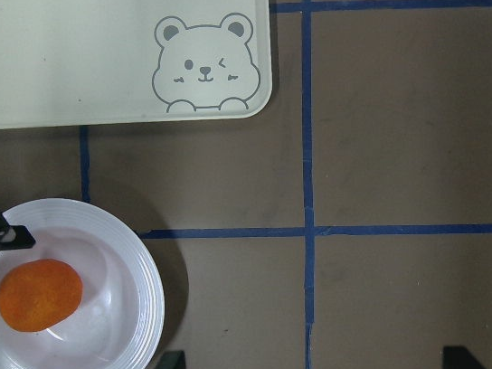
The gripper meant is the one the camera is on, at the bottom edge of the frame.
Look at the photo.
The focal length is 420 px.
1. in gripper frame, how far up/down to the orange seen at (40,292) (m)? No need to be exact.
0.05 metres down.
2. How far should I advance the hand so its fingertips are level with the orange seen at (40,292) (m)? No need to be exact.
0.24 metres.
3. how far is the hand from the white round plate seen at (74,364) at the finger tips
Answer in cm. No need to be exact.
40 centimetres.
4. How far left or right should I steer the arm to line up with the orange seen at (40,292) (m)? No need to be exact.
0.24 metres left.
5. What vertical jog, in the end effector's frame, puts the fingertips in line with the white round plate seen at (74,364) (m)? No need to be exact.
0.15 metres down.
